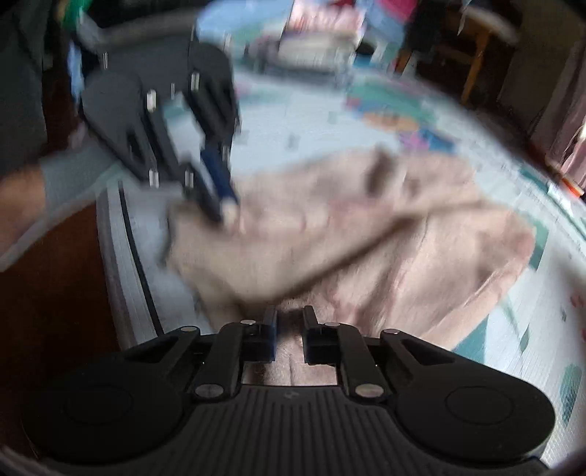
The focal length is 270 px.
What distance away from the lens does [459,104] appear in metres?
0.888

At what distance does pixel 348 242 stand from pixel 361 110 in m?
0.413

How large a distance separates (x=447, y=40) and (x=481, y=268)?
1236mm

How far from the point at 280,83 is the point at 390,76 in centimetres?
63.7

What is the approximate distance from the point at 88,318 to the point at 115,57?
7.54 inches

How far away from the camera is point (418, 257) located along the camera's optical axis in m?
0.212

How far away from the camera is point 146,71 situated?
0.425 feet

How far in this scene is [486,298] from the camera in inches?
7.80

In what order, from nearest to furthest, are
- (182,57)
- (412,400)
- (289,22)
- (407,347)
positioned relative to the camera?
(412,400) < (407,347) < (182,57) < (289,22)

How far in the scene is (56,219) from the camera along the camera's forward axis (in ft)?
0.771

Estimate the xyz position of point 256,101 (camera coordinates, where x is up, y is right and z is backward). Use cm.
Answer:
(28.5, -6.0, -47.2)

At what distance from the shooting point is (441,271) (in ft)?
0.696

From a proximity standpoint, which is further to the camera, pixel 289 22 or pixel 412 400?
pixel 289 22

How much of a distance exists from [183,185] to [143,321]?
10.4 cm

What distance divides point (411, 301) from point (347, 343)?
0.123 metres

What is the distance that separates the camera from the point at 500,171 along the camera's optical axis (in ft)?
1.577

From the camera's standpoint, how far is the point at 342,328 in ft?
0.332

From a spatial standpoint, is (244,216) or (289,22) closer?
(244,216)

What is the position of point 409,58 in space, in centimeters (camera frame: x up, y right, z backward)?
(93.1, 59.7, -99.3)

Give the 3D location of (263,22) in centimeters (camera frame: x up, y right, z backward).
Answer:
(70.9, -7.5, -63.3)

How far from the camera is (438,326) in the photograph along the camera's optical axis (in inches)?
6.73

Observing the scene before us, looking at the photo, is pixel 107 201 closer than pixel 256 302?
No

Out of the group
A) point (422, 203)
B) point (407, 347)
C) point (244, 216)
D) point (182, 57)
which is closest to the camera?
point (407, 347)
